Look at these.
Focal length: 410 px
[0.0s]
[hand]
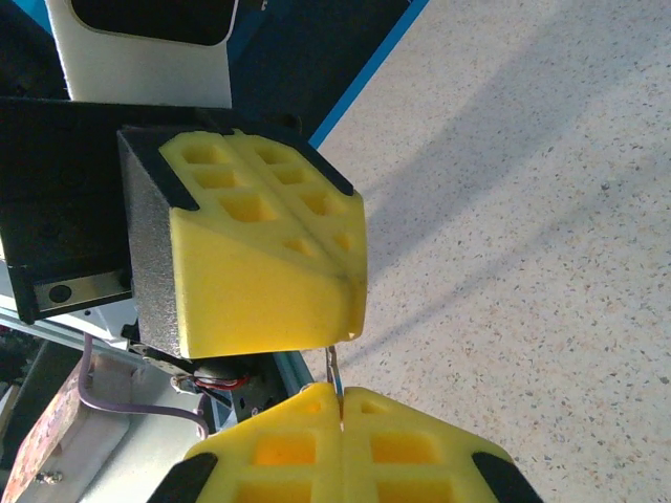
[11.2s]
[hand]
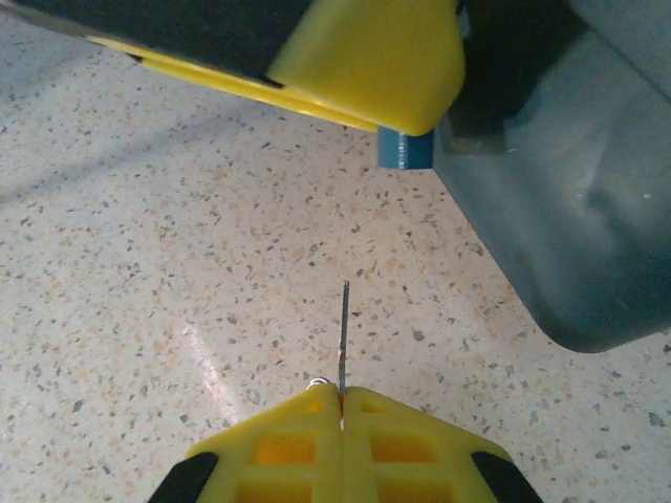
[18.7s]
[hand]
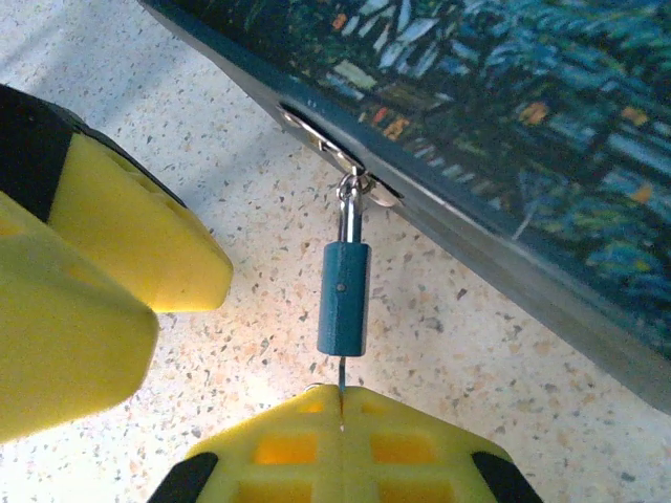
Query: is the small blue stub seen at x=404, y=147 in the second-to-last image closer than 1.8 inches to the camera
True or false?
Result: false
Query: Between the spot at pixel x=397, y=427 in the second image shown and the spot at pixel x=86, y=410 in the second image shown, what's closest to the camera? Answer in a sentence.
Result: The nearer one is the spot at pixel x=397, y=427 in the second image shown.
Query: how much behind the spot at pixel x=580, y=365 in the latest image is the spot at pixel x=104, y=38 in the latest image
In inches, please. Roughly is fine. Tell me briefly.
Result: Just about 6 inches.
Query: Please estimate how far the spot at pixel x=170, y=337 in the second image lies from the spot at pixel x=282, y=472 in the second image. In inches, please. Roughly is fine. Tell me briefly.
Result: Best guess: 5 inches.
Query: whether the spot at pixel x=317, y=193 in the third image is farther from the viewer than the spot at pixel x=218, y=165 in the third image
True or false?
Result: false
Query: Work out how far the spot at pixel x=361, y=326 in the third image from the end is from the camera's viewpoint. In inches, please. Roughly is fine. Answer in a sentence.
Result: It's roughly 3 inches from the lens.
